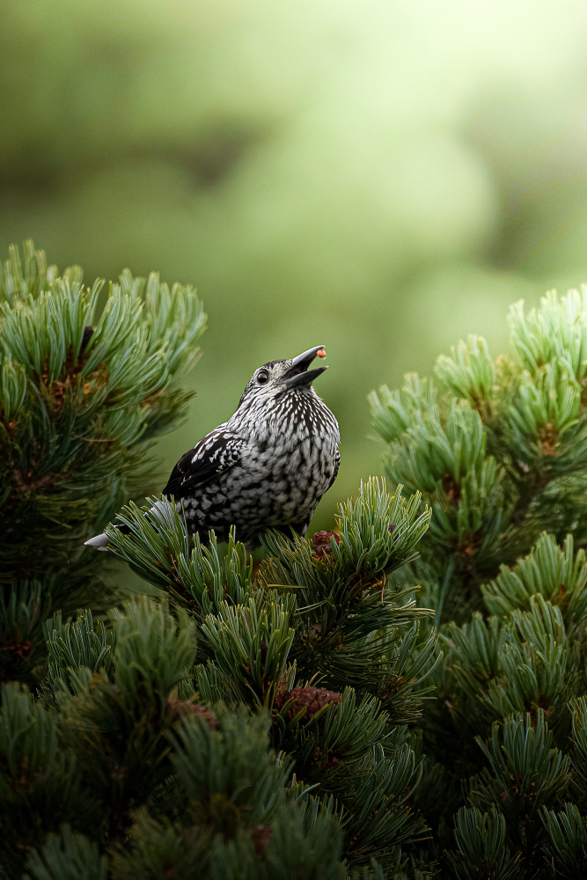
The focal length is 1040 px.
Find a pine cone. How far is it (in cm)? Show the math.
Pixel: (308, 700)
Opposite edges: (279, 704), (340, 696)
Apparent span = √((340 - 279)² + (704 - 696)²) = 62 px
Real span ≈ 4.2 cm
Distance = focal length · real span / apparent span = 1040 · 4.2 / 62 = 70.5 cm
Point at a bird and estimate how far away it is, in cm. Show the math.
Pixel: (260, 459)
Opposite edges: (105, 549), (326, 368)
Apparent span = √((326 - 105)² + (549 - 368)²) = 286 px
Real span ≈ 27.3 cm
Distance = focal length · real span / apparent span = 1040 · 27.3 / 286 = 99.3 cm
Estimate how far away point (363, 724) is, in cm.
72.2
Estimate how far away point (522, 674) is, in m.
0.841
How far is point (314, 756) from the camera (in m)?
0.721
